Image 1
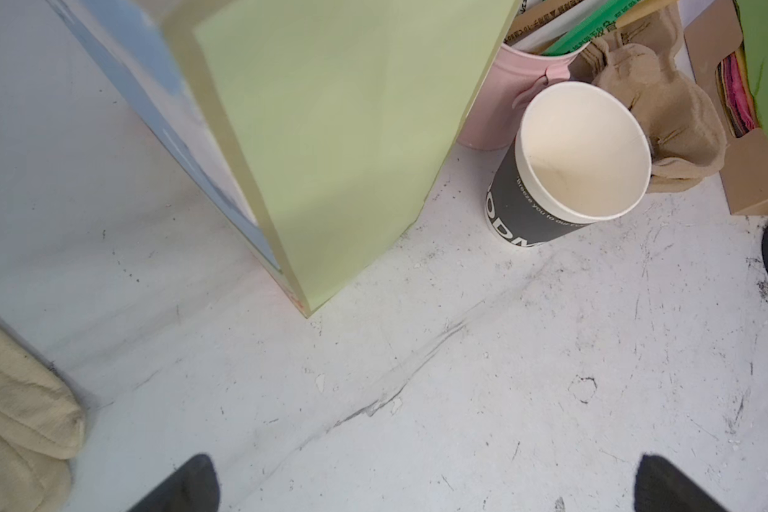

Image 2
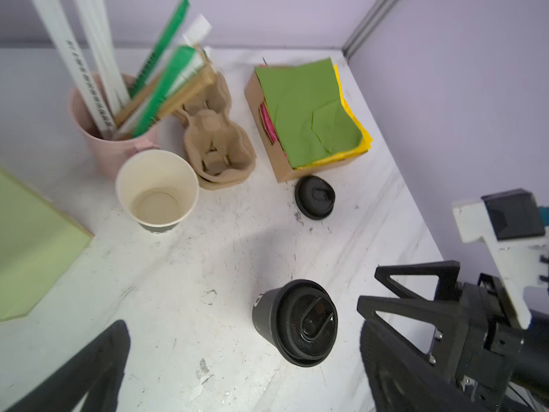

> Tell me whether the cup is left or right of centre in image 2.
Left.
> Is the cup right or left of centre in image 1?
Right.
